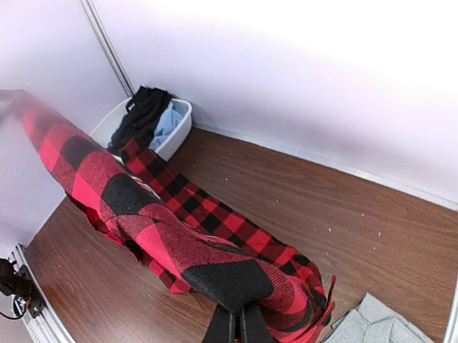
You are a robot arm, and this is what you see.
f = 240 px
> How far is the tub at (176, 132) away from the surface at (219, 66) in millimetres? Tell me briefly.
Around 219 mm.
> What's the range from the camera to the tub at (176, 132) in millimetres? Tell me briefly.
Depth: 654 mm.
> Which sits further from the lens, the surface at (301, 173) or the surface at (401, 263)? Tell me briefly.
The surface at (301, 173) sits farther back.
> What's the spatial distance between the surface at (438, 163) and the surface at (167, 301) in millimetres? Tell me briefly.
Best guess: 657 mm.
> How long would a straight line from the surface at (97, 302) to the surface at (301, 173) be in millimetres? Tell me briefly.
589 mm or so.
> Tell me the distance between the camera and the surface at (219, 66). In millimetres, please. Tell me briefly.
About 561 mm from the camera.
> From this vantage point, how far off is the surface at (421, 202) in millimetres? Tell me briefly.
452 mm from the camera.
